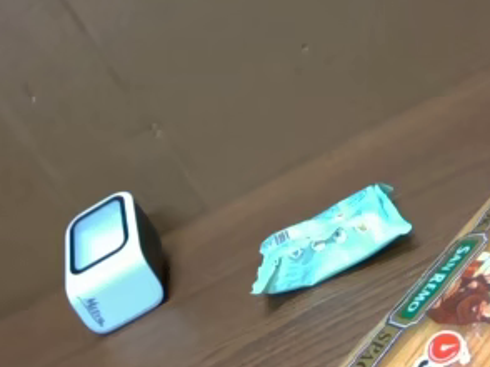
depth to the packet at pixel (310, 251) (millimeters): 436
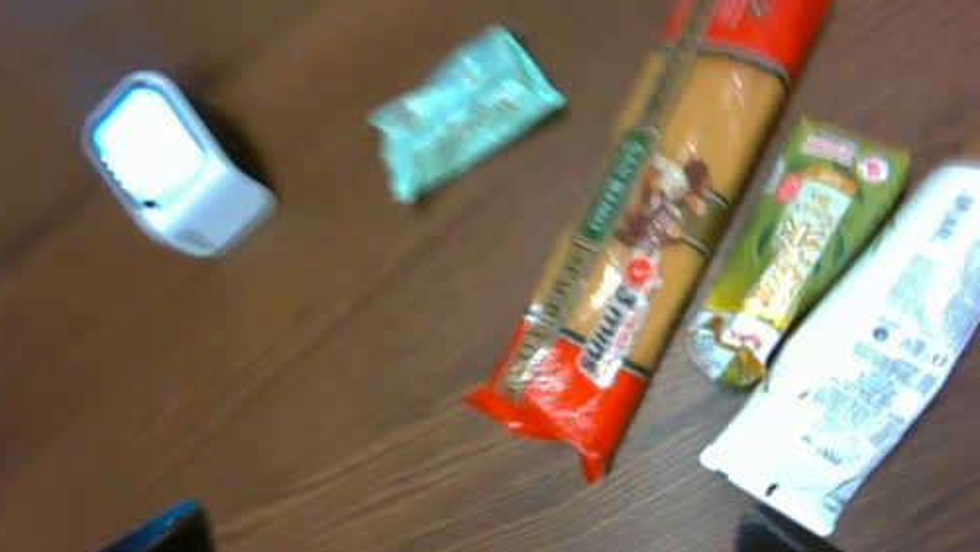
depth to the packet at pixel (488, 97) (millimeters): 435
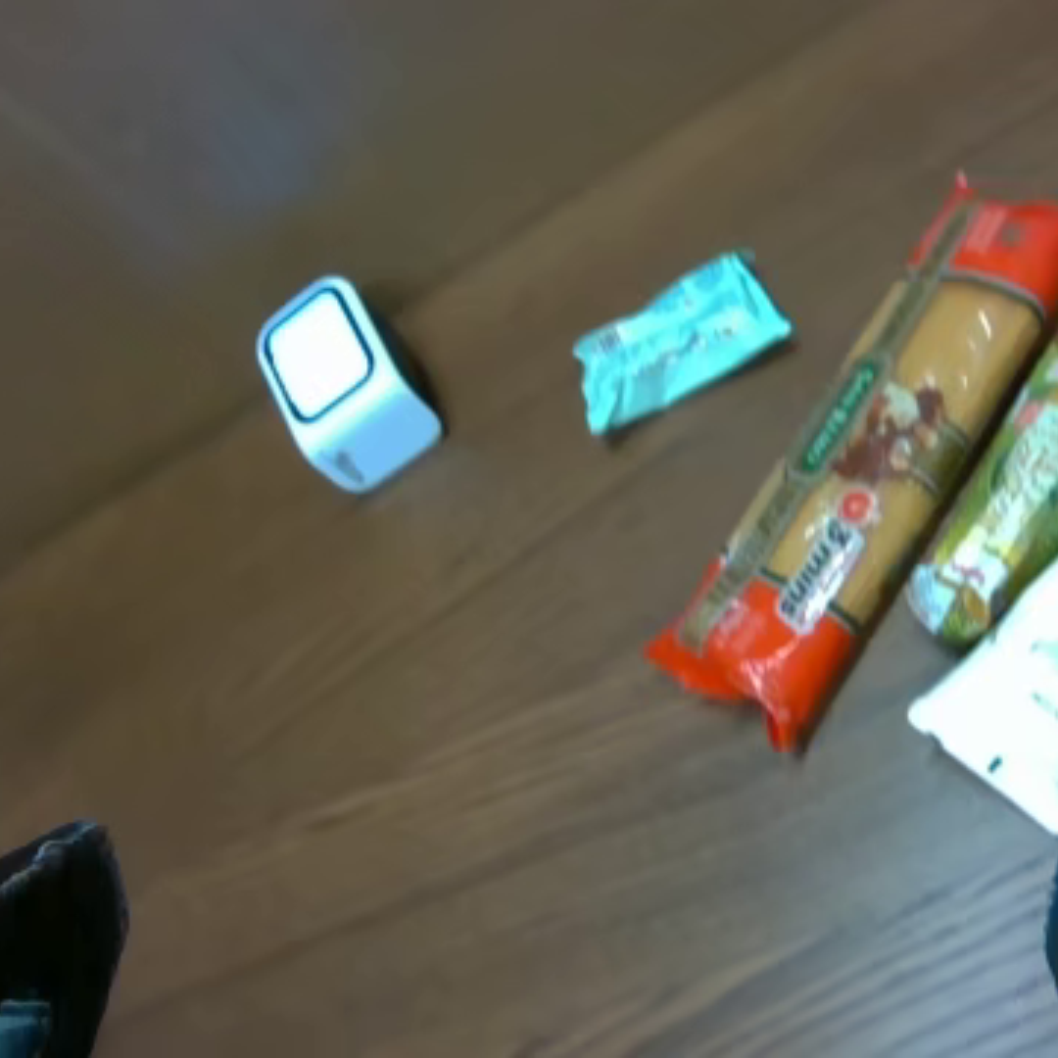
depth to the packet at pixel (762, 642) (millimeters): 452
